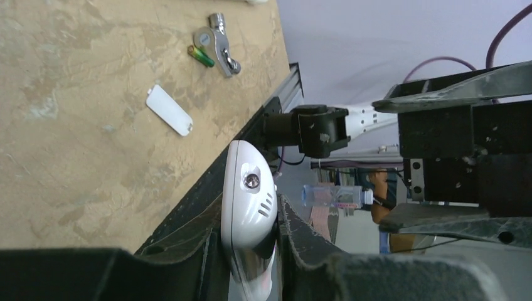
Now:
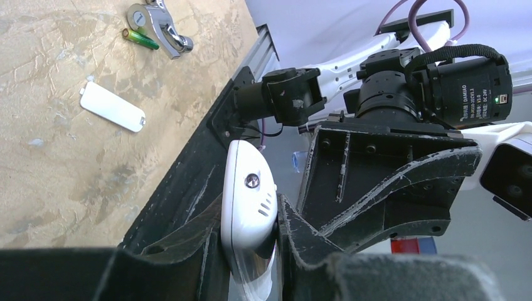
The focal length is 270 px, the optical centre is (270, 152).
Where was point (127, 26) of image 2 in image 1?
[192, 43]
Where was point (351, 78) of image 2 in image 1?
[375, 122]
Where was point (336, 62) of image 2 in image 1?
[364, 106]
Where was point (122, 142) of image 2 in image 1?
[170, 142]
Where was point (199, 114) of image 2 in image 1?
[233, 131]
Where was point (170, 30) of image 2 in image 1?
[226, 53]
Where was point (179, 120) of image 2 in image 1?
[216, 133]
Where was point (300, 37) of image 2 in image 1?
[327, 79]
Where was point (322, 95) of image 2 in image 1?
[347, 133]
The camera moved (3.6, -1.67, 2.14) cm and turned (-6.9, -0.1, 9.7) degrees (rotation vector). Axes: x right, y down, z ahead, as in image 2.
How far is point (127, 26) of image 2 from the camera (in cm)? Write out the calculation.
Same point in image 1: (192, 43)
Lens distortion: small
Corrected for the turn = (192, 43) rotated by (6.9, 0.1, -9.7) degrees = (167, 19)
Parallax in x = 167 - 127 = 40 px
Pixels from centre = 167 - 270 = -103 px
Depth = (focal length · move right - pixels from centre · move ahead) / parallax = (270 · 3.6 - (-103) · 2.14) / 40 = (972 - (-220.42)) / 40 = 1192.42 / 40 = 29.8 cm
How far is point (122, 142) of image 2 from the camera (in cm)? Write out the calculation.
Same point in image 1: (170, 142)
Lens distortion: small
Corrected for the turn = (170, 142) rotated by (6.9, 0.1, -9.7) degrees = (167, 127)
Parallax in x = 167 - 122 = 45 px
Pixels from centre = 167 - 270 = -103 px
Depth = (focal length · move right - pixels from centre · move ahead) / parallax = (270 · 3.6 - (-103) · 2.14) / 45 = (972 - (-220.42)) / 45 = 1192.42 / 45 = 26.5 cm
